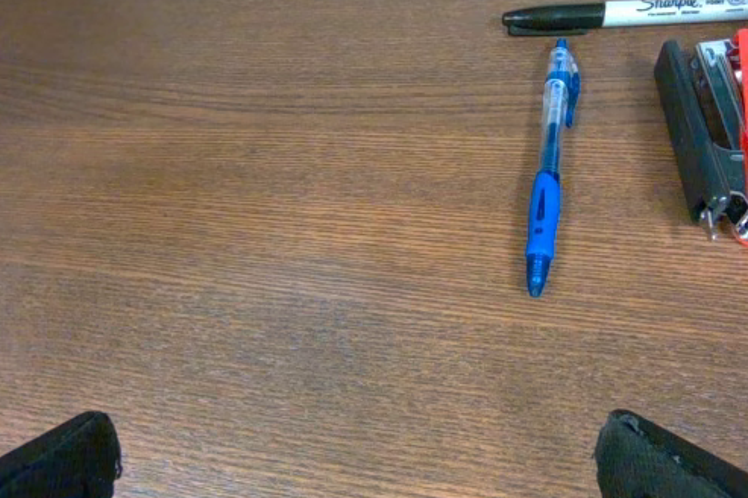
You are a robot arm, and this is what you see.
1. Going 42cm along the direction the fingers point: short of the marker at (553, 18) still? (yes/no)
no
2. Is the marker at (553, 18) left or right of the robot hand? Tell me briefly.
The marker at (553, 18)? right.
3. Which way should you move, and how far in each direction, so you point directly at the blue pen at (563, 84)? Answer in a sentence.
Jog 9.5cm to the right and 4.5cm up.
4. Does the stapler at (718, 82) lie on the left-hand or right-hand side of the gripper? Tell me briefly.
Right for the stapler at (718, 82).
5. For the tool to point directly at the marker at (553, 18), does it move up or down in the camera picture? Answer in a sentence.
I'd say up.
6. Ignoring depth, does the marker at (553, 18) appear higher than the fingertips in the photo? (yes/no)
Yes.
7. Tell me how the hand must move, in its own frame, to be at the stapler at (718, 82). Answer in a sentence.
It's 15.1cm to the right, 4.9cm up and 14.9cm forward in the gripper's frame.
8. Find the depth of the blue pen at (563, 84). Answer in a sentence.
The depth is 23.4cm.
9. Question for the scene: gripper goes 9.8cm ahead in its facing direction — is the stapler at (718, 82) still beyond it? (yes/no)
yes
